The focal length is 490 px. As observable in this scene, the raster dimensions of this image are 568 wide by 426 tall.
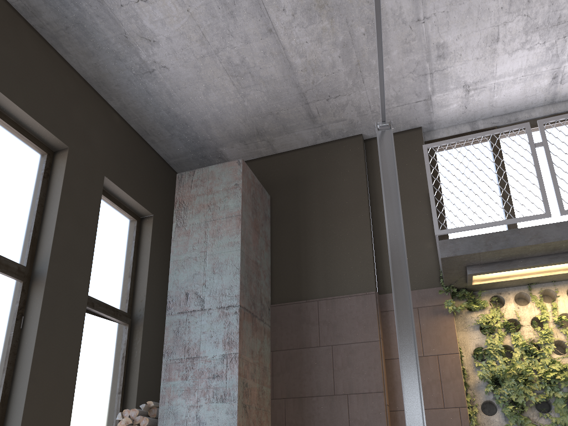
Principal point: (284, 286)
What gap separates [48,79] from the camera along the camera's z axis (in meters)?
4.39

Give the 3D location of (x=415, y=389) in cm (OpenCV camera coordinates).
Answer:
(43, 34, 160)

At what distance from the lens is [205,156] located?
6093mm

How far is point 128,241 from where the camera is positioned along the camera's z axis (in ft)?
18.2

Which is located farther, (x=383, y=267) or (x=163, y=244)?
(x=163, y=244)

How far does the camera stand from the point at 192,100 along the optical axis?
17.0 feet

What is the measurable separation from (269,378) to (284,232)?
1692 millimetres

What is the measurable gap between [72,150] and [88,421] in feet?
8.38

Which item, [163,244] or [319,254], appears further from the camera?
[163,244]

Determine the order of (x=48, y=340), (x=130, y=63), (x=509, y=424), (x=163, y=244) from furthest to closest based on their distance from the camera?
1. (x=163, y=244)
2. (x=130, y=63)
3. (x=509, y=424)
4. (x=48, y=340)

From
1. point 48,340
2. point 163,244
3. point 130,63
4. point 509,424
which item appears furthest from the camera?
point 163,244

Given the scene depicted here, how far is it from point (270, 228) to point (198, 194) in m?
0.97

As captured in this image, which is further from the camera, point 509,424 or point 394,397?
point 394,397

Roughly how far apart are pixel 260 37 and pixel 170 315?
2.74 metres

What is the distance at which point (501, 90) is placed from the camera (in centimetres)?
510

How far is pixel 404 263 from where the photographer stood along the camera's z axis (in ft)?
5.73

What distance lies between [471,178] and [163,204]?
361cm

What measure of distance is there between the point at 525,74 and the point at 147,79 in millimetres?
3814

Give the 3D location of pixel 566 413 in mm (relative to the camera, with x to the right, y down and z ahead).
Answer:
(2486, 1119, 4279)

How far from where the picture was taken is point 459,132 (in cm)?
557

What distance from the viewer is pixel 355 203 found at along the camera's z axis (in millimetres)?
5443

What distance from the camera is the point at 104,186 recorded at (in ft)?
16.9

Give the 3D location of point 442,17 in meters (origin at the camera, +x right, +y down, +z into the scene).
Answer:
(1.40, -2.36, 4.27)
